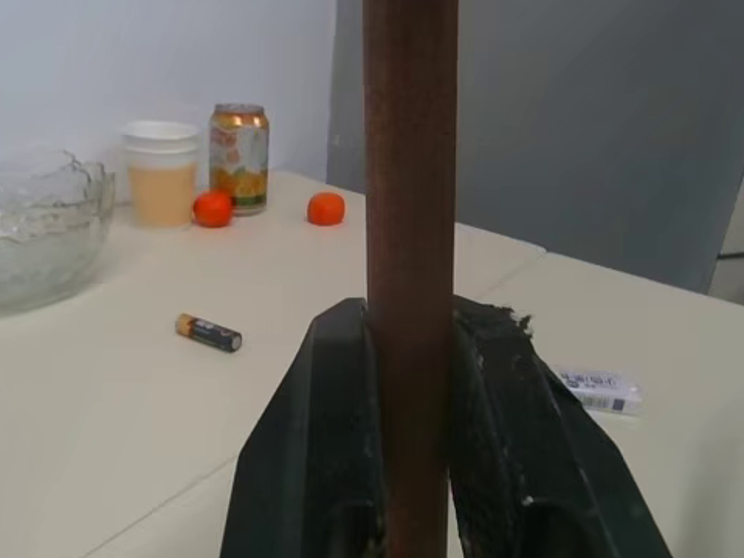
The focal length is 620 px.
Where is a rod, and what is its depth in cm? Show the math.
Pixel: (411, 166)
Endpoints: (366, 258), (453, 258)
Apparent span = 453 - 366 = 87 px
Real span ≈ 1.1 cm
Depth = focal length · real span / apparent span = 620 · 1.1 / 87 = 7.8 cm
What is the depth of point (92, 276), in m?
0.502
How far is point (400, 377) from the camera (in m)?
0.082
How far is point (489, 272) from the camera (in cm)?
57.4
